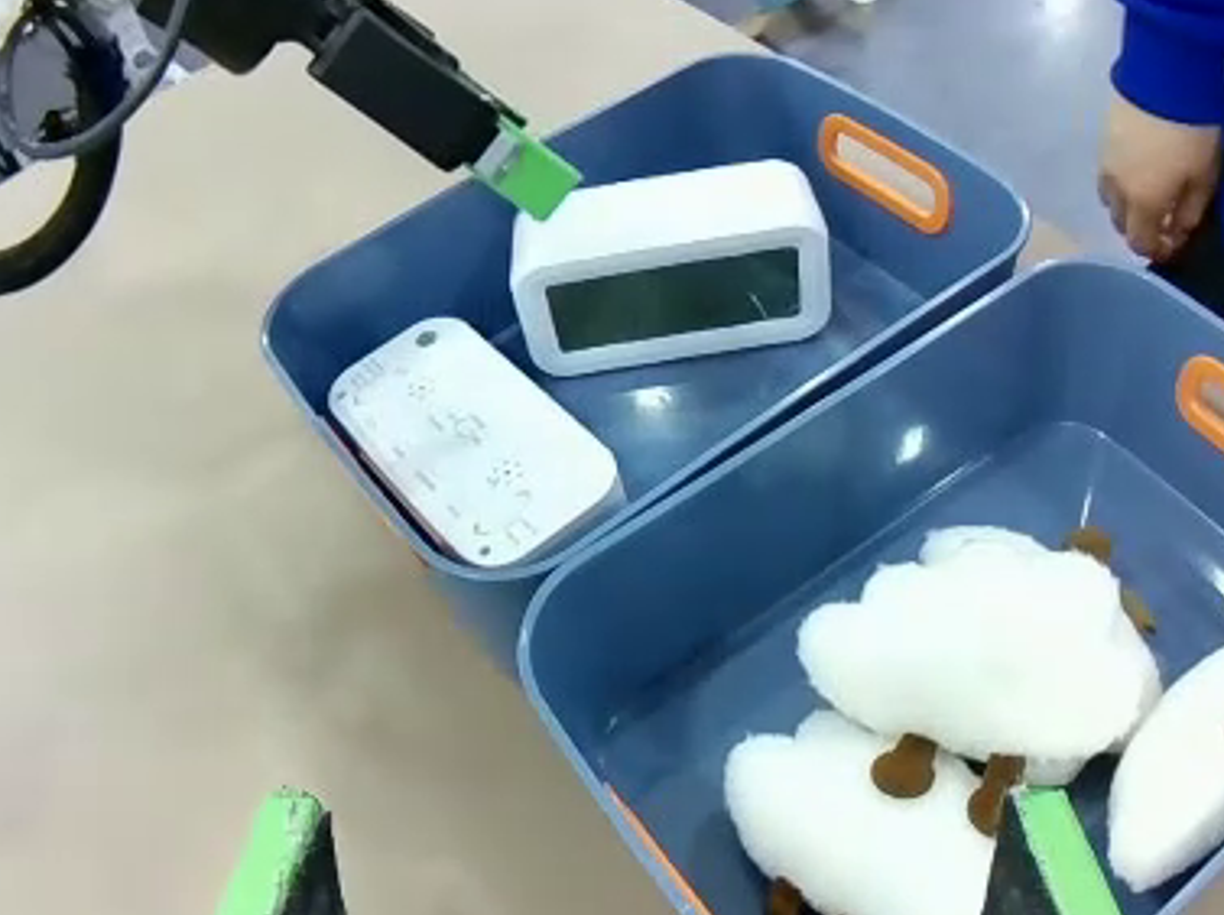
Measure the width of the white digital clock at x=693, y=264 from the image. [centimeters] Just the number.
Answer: 7.9
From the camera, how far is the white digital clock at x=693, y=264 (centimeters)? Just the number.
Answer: 47.8
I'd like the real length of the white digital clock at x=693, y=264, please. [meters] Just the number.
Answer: 0.131
